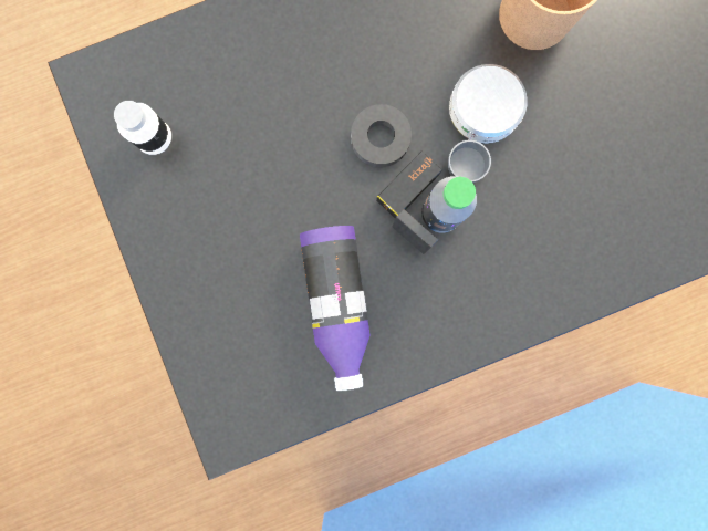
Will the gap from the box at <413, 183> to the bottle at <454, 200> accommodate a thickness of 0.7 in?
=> Nope.
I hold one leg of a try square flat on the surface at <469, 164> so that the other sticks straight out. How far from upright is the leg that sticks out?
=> 0 degrees.
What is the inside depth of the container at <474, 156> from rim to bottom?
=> 0.8 in.
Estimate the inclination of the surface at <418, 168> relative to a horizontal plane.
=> 0 degrees.
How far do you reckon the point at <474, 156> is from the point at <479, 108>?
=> 2.2 in.
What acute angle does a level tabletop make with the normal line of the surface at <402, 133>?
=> 90 degrees.
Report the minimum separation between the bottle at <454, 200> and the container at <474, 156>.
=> 0.6 in.
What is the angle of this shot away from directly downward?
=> 4 degrees.
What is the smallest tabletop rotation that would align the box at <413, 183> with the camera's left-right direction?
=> 46 degrees.
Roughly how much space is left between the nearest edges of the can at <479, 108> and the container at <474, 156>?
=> 0.2 in.
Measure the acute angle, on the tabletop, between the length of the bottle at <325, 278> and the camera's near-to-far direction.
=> 9 degrees.
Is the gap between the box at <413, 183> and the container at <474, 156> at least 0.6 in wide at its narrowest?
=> Nope.
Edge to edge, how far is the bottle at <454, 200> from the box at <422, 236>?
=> 0.6 in.
